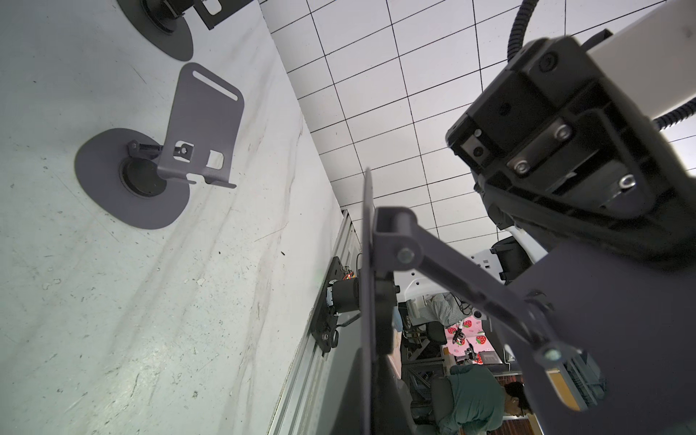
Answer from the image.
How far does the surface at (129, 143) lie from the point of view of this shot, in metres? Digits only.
0.213
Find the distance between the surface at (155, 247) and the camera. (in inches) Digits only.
8.7
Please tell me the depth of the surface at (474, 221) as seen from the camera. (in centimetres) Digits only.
71.6
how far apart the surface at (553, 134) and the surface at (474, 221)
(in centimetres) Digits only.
65.4
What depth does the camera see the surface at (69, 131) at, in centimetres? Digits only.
18.2
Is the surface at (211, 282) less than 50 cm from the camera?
yes
